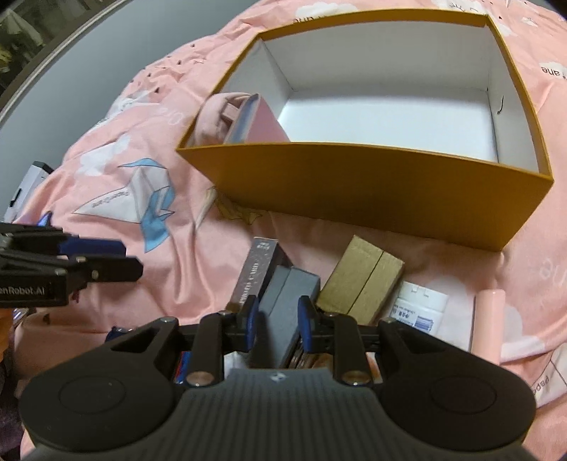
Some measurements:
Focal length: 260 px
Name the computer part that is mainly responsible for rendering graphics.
The graphics card (GPU)
Point 195,207 is less than 0.1 m from camera, true? (Y/N)
N
Looking at this photo, what's the depth of the rumpled pink quilt at 149,227?
0.272 m
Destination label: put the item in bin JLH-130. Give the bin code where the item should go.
JLH-130
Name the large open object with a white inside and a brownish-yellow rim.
An open box or tray
Compute the depth of point 194,51 in camera coordinates.
0.481 m
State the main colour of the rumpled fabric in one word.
Pink
Distance from camera to the spot at 92,53: does it exceed 0.4 m? (Y/N)
Y
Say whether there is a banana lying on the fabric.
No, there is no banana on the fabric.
